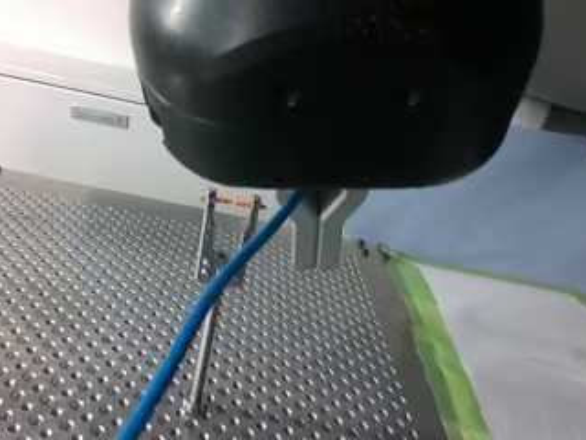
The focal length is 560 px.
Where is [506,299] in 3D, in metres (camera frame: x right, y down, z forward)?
(0.282, 0.106, 0.747)

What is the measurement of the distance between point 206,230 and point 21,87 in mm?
986

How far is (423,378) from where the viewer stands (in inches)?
20.35

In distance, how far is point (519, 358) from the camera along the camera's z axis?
23.93 inches

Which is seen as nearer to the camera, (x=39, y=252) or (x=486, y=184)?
(x=39, y=252)

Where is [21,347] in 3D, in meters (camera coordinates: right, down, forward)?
(-0.211, 0.099, 0.422)

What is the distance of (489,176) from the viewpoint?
43.35 inches

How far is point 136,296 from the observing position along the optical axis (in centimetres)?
52.9

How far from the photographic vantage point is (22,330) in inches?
17.32

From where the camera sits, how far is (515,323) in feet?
2.246

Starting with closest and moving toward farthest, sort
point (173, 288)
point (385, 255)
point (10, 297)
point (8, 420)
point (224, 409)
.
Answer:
point (8, 420)
point (224, 409)
point (10, 297)
point (173, 288)
point (385, 255)

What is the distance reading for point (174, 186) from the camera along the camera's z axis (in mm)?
1249

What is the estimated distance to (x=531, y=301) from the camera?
2.512 feet

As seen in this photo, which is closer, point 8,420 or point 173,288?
point 8,420

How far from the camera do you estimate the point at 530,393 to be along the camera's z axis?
54.6 cm

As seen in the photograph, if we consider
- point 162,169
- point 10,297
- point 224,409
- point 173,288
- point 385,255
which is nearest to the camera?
point 224,409

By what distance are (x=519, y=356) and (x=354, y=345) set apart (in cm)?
19.8

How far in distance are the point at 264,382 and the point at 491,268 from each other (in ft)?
1.832

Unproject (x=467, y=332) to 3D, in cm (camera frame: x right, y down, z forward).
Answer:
(19.6, 12.7, 63.1)

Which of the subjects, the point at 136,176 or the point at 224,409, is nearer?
the point at 224,409

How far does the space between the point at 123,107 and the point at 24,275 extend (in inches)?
28.98

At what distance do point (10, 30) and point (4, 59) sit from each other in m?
0.155

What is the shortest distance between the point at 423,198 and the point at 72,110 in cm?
74.9
